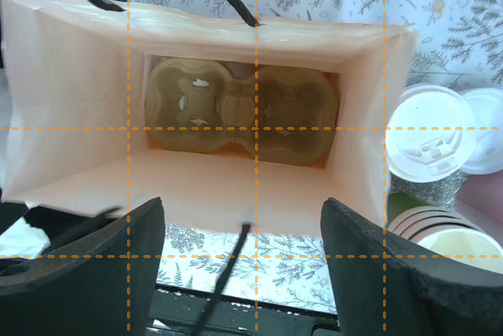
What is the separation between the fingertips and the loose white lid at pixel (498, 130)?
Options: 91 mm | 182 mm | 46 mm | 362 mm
362 mm
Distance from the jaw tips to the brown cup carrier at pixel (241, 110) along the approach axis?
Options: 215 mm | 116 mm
215 mm
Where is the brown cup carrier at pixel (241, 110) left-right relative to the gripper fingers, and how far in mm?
left: 2 mm
